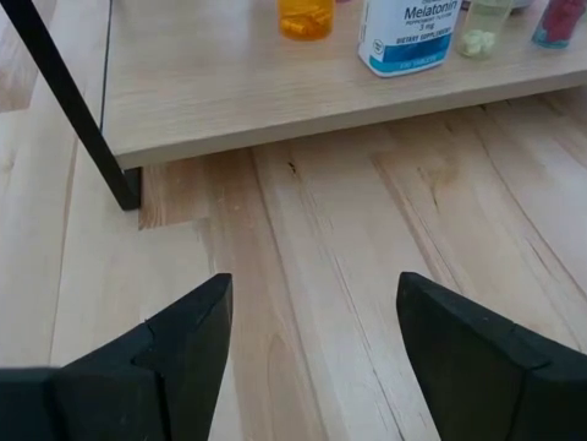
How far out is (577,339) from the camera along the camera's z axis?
19.4 cm

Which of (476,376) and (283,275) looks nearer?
(476,376)

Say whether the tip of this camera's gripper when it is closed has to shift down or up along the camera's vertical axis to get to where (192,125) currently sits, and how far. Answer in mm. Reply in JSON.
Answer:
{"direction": "up", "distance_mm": 73}

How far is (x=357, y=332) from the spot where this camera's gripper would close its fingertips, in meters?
0.100

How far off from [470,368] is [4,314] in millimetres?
230

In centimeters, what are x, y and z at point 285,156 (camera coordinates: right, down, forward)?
(-0.5, -4.4, 27.5)

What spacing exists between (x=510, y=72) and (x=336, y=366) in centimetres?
20.7

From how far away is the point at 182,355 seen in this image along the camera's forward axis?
0.228 feet

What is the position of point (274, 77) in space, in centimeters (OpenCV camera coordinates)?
(-1.2, -9.0, 25.3)

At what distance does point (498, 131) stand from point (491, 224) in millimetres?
87

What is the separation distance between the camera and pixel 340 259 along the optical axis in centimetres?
22.5

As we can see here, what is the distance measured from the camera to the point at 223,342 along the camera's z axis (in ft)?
0.310

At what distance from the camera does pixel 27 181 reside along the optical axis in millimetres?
265

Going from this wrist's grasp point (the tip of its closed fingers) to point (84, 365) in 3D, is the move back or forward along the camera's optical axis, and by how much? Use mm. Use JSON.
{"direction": "back", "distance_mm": 51}

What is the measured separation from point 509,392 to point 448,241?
178mm

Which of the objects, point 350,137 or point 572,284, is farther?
point 350,137

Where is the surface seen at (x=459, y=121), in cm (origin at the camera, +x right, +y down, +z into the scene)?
(12.1, -7.2, 29.4)

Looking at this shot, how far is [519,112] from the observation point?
0.299 metres

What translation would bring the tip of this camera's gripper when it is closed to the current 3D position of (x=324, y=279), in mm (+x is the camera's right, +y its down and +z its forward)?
(9, 13, 108)

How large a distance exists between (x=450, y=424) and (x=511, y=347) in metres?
0.025

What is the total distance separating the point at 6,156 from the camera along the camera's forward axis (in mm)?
281

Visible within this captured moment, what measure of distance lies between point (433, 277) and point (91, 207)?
210mm

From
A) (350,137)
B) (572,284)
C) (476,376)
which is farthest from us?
(350,137)

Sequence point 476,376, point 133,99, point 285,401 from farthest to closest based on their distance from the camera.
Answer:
point 133,99 → point 285,401 → point 476,376

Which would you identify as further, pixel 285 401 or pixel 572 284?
pixel 572 284

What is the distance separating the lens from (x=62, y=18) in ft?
1.319

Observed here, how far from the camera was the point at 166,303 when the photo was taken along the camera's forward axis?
21.0cm
